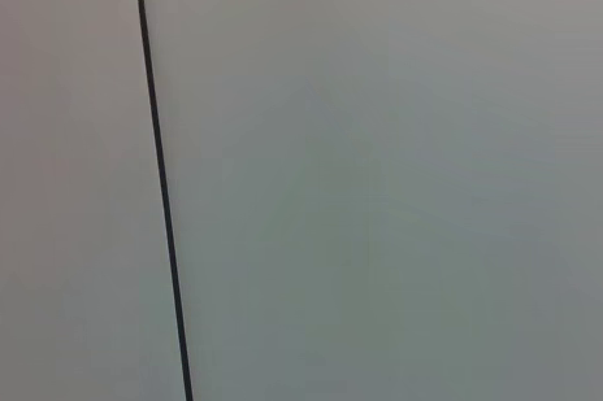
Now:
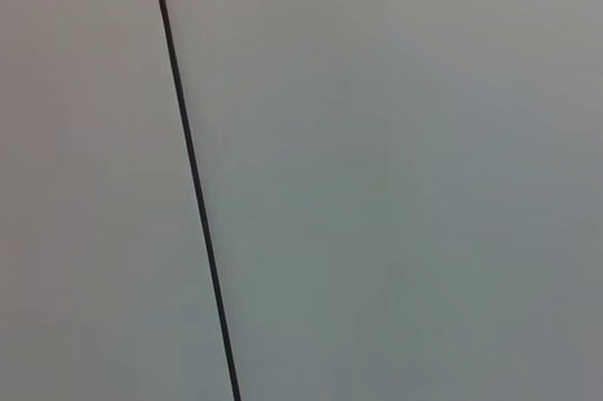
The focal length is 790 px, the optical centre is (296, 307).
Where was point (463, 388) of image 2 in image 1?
[406, 369]
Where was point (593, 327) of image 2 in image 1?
[534, 318]
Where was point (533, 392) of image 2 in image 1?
[473, 377]
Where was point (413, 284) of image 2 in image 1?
[366, 265]
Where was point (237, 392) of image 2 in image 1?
[185, 360]
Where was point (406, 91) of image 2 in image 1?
[371, 75]
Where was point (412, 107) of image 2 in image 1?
[376, 91]
